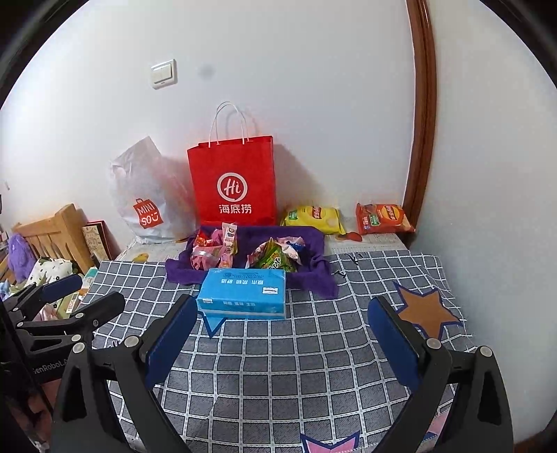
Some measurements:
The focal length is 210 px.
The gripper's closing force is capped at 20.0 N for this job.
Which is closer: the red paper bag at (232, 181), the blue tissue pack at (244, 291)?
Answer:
The blue tissue pack.
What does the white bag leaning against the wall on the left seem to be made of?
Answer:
Thin plastic
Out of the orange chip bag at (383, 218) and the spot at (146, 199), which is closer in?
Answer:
The spot at (146, 199).
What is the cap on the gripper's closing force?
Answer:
20.0 N
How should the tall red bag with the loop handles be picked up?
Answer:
Lift it gently by both handles so it stays upright and doesn't tear.
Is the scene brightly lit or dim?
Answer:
Brightly and evenly lit
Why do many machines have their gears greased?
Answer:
Grease reduces friction and wear between the gear teeth.
